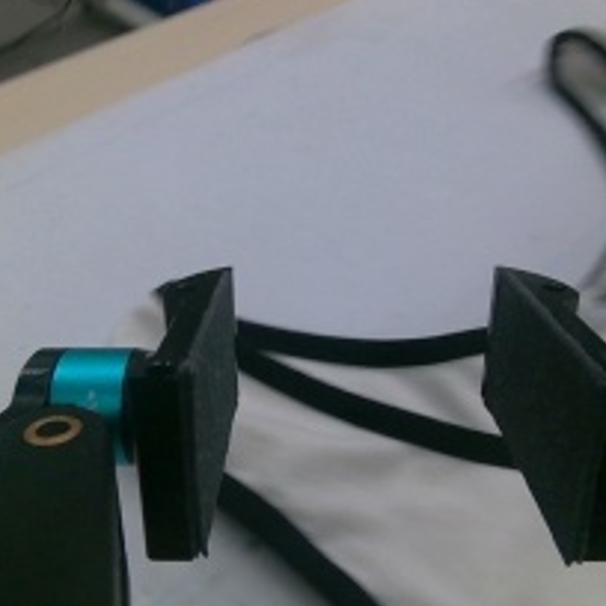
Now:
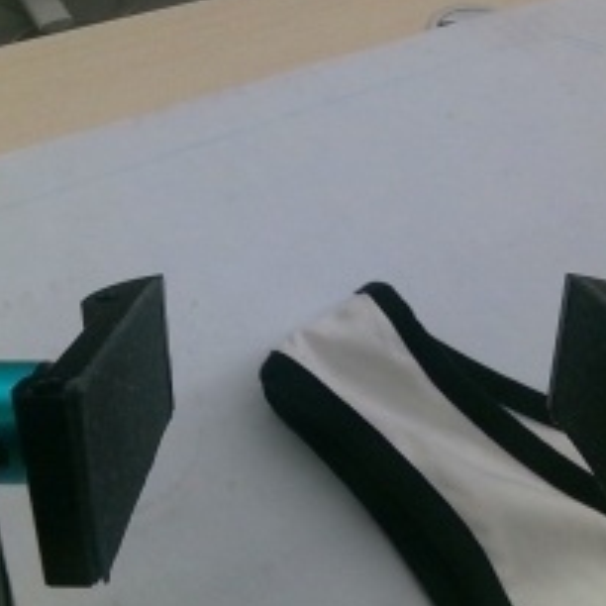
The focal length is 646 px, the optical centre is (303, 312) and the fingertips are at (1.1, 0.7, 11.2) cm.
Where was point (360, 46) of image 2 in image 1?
[184, 69]
